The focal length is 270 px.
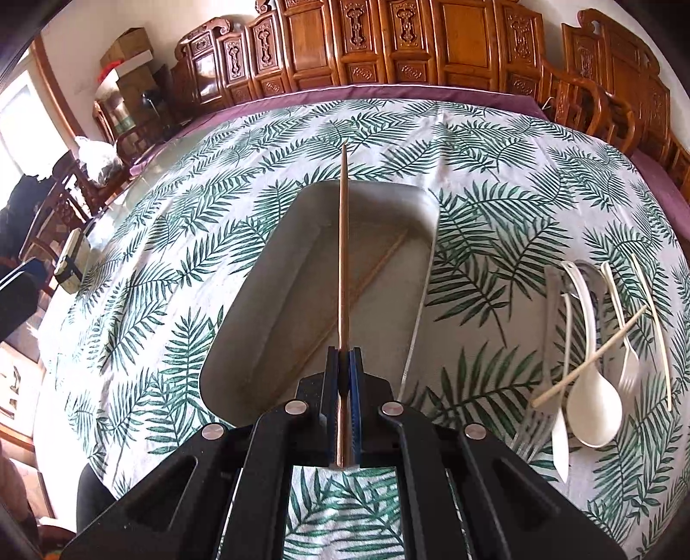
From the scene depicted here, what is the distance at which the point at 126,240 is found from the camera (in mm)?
378

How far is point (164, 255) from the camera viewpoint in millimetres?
314

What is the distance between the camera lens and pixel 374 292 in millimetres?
217

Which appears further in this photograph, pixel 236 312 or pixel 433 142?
pixel 433 142

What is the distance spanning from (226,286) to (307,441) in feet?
0.73

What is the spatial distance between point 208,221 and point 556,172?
508 mm

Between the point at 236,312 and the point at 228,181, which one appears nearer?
the point at 236,312

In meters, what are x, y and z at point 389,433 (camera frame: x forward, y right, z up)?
(0.074, 0.014, -0.044)

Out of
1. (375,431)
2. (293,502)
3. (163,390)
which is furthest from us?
(163,390)

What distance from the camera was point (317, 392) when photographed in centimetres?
9.1

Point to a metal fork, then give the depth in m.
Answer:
(539, 388), 0.145 m

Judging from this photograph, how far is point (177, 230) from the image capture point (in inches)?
13.31

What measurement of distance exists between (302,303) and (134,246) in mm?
366

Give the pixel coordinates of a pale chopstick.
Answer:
(591, 358)

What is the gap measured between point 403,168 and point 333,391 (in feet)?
0.98

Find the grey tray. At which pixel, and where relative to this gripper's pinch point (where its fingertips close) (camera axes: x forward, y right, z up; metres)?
(276, 310), offset (0.089, -0.057, 0.020)

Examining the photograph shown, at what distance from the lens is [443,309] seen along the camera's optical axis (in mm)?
199

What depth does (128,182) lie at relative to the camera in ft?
3.78

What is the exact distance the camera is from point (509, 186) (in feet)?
0.85

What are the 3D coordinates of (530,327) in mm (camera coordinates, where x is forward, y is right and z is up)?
(174, 151, -30)

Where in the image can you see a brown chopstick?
(343,241)
